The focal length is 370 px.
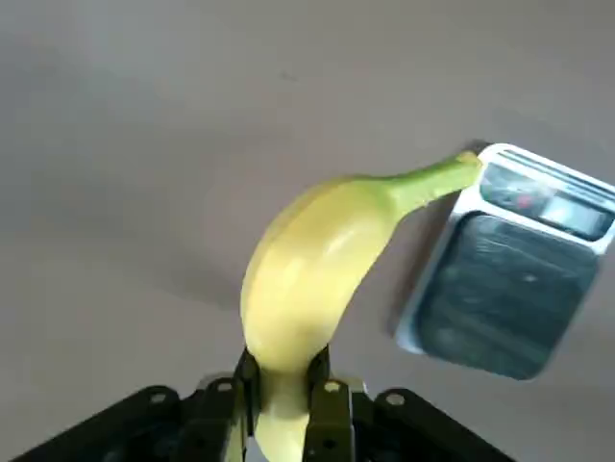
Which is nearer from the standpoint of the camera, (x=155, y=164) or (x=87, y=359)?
(x=155, y=164)

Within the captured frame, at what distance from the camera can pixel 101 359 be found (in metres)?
0.359

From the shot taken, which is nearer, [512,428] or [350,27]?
[350,27]

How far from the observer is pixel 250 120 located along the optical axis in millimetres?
305

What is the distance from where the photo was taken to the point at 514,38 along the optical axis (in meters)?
0.299

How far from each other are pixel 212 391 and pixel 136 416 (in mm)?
20

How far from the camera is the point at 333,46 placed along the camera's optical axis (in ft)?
0.961

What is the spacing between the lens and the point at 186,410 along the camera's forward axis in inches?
4.18

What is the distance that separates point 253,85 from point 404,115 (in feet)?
0.415

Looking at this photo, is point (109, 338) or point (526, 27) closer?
point (526, 27)

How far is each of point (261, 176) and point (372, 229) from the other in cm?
20.7

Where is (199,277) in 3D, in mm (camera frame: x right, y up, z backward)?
(-100, -38, -341)

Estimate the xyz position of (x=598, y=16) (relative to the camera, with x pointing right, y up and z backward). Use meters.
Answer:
(0.232, 0.176, -0.299)

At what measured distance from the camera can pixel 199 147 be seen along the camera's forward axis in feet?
1.014

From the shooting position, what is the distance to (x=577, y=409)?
16.19 inches

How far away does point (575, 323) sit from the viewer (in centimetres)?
38.1

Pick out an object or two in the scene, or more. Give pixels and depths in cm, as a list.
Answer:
- scale (509, 289): 33.6 cm
- banana (317, 261): 11.9 cm

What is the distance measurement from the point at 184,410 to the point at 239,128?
245 mm
